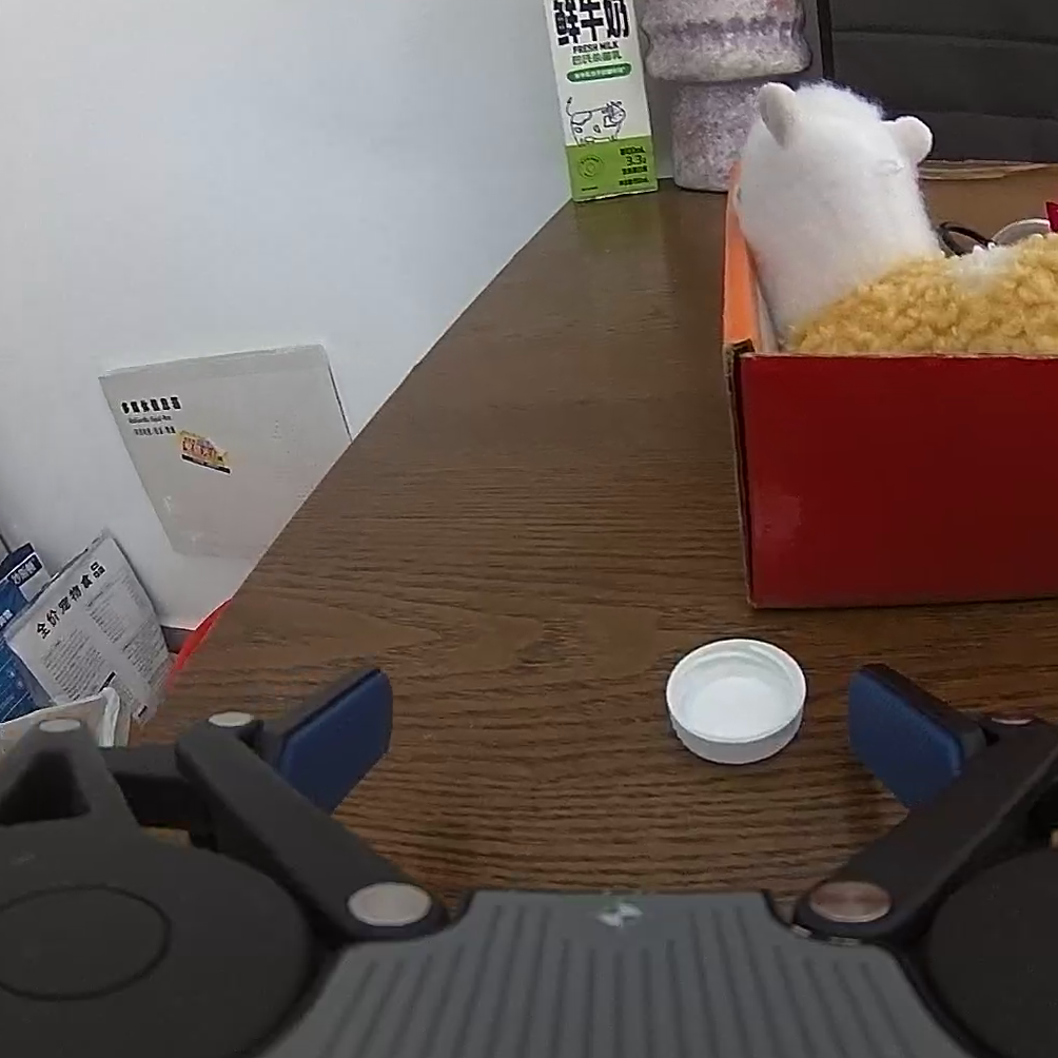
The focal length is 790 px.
quick one: does the white bottle cap located at (736,701) move right or left to get to the red cardboard box located at (999,483)? -> right
which way does the red cardboard box located at (999,483) move in the image to get to the white bottle cap located at (736,701), up or down? -> down
Is the white bottle cap located at (736,701) wider than 6 cm in width? (Y/N) -> N
